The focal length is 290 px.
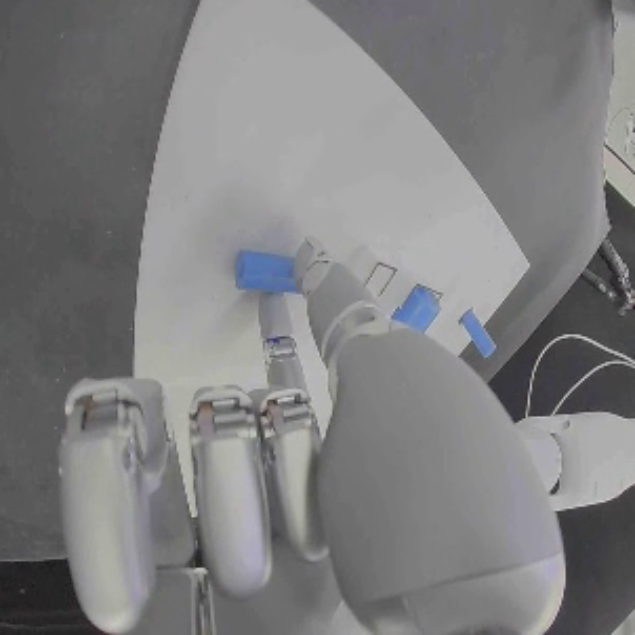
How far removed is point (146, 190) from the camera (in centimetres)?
9.5

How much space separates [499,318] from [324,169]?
0.36 meters

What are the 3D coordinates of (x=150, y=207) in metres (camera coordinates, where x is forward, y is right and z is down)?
(0.095, -0.063, -0.034)

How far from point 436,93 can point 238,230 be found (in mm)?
108

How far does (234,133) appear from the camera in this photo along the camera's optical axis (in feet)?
0.31

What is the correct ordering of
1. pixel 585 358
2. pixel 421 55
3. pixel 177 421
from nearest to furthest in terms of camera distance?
1. pixel 421 55
2. pixel 177 421
3. pixel 585 358

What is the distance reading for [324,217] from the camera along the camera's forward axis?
13.5 centimetres

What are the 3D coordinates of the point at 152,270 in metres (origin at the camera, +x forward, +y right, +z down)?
(0.109, -0.070, -0.017)

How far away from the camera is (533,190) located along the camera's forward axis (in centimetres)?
20.1

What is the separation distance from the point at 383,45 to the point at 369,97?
19 mm

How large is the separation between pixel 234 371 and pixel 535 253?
1.158ft

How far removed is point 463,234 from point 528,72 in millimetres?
106

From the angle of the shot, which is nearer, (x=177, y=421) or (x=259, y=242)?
(x=259, y=242)

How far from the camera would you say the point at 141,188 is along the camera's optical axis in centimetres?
9.4

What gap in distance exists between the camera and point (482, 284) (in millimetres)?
257

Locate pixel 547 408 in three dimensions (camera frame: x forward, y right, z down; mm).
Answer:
(636, 676, 205)

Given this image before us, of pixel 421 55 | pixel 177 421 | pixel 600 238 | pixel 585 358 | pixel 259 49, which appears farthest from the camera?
pixel 585 358

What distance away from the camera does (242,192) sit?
0.361ft

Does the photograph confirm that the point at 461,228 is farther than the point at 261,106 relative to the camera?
Yes

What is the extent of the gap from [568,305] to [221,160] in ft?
3.10

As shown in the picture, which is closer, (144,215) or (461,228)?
(144,215)

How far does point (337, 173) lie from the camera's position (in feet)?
0.41

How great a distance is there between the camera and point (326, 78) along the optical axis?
0.10 metres
